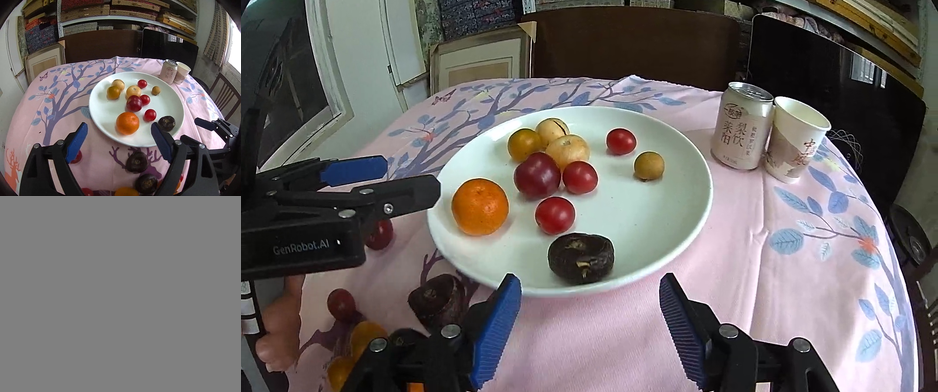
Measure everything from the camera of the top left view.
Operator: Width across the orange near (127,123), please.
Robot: 1.8 inches.
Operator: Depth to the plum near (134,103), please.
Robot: 8.2 inches.
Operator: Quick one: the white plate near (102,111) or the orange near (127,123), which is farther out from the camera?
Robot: The white plate.
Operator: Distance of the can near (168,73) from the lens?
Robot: 12.1 inches.
